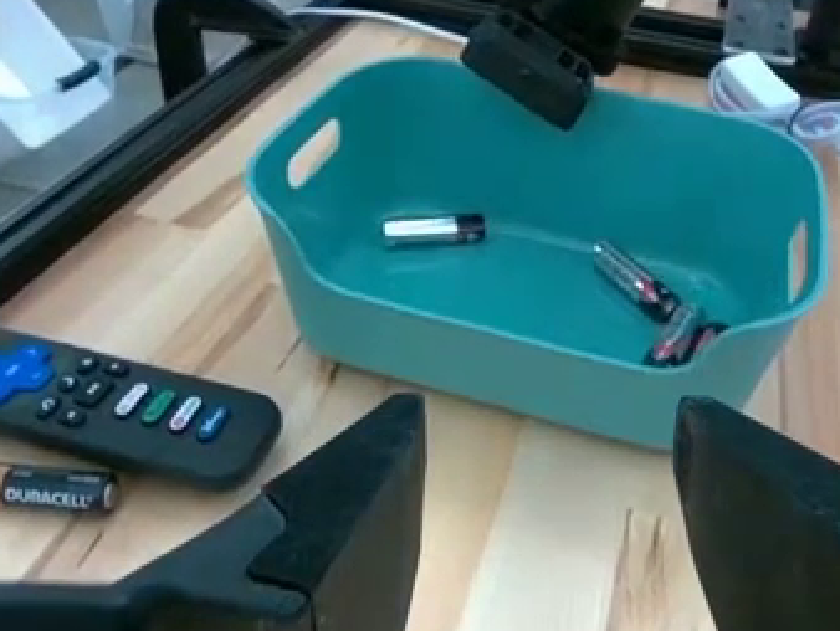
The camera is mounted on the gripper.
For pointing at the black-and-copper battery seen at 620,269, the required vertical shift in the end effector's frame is down.
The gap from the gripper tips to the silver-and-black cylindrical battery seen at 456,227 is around 28.0 centimeters.
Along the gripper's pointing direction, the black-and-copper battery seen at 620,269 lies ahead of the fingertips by 25.2 centimeters.
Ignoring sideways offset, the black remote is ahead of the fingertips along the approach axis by 14.3 centimeters.
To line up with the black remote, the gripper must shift left.
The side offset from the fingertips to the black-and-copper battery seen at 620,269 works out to 5.1 centimeters right.
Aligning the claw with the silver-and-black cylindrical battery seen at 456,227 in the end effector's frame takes 2.4 centimeters left and 4.6 centimeters down.
